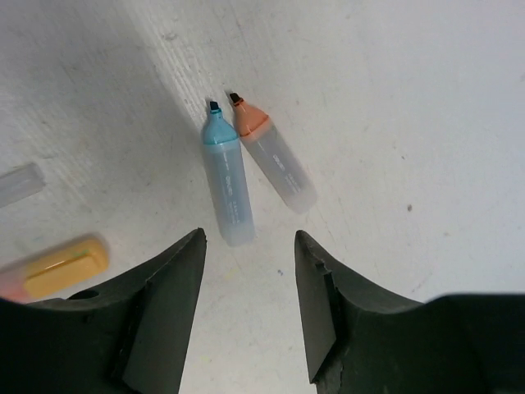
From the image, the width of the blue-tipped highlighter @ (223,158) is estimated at 0.025 metres.
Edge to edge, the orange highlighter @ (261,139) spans 0.024 metres.
